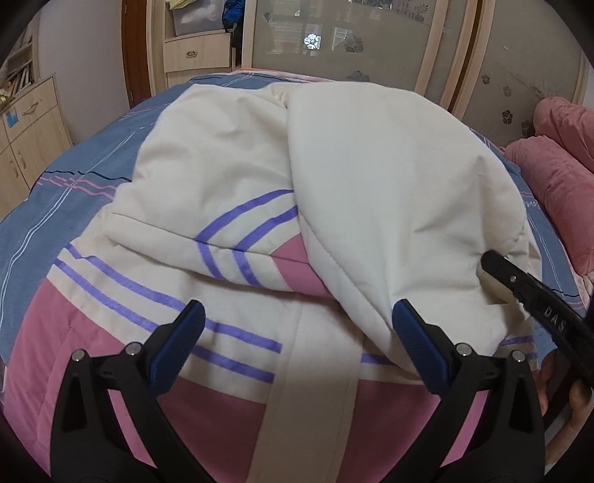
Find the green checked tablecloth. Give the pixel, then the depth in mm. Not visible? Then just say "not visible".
not visible
